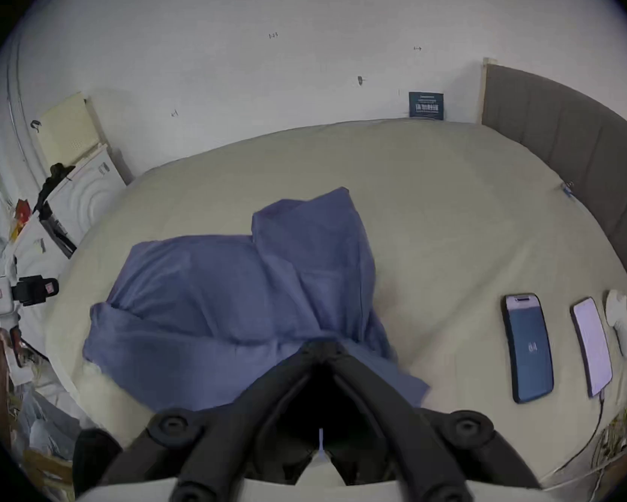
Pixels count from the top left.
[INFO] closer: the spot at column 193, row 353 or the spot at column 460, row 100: The spot at column 193, row 353
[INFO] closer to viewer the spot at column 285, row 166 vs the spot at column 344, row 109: The spot at column 285, row 166
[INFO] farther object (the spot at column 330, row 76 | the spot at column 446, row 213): The spot at column 330, row 76
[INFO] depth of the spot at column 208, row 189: 59.6 centimetres
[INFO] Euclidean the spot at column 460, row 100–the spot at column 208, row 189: 116.6 centimetres
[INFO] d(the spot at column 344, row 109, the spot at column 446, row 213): 78.6 centimetres
